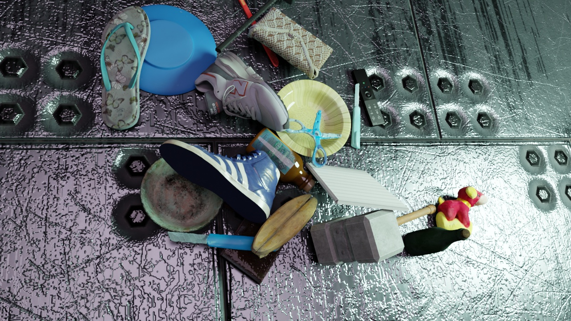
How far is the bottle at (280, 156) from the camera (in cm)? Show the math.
Edge pixels: (254, 137), (313, 187)
Physical size across the view ≈ 16.1 cm
Size in the image = sqrt((313 - 254)^2 + (187 - 137)^2) = 77 px
Focal length ≈ 410 px
Distance from the camera = focal length * physical size / size in the image = 410 * 16.1 / 77 = 85.7 cm
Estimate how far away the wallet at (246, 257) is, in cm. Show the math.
Edge pixels: (234, 232), (274, 261)
Physical size across the view ≈ 9.7 cm
Size in the image = sqrt((274 - 234)^2 + (261 - 232)^2) = 49 px
Distance from the camera = focal length * physical size / size in the image = 410 * 9.7 / 49 = 81.2 cm
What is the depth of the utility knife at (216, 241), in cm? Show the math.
Edge pixels: (169, 237), (252, 243)
Physical size across the view ≈ 15.8 cm
Size in the image = sqrt((252 - 169)^2 + (243 - 237)^2) = 83 px
Distance from the camera = focal length * physical size / size in the image = 410 * 15.8 / 83 = 78.0 cm
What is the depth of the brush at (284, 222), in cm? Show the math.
Edge pixels: (252, 252), (314, 197)
Physical size across the view ≈ 16.3 cm
Size in the image = sqrt((314 - 252)^2 + (252 - 197)^2) = 83 px
Distance from the camera = focal length * physical size / size in the image = 410 * 16.3 / 83 = 80.5 cm
